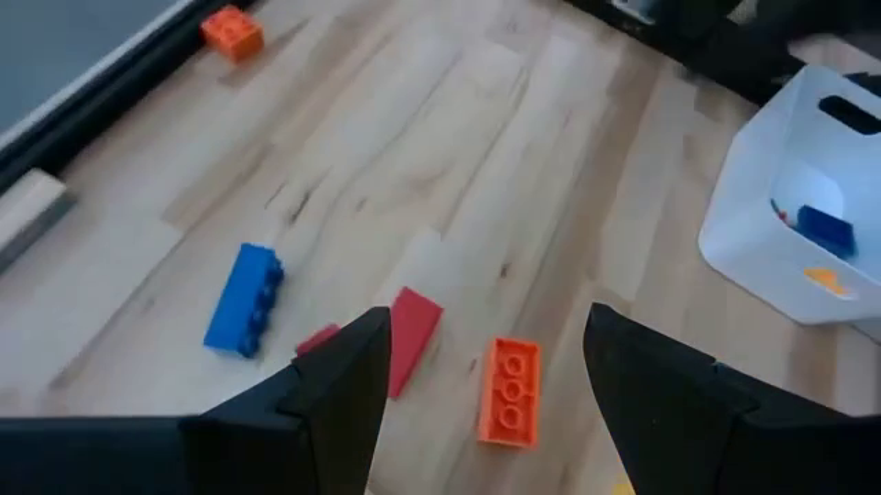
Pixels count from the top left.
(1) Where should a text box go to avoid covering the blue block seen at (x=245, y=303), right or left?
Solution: right
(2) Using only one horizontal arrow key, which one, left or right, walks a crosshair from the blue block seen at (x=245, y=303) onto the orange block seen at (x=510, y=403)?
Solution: right
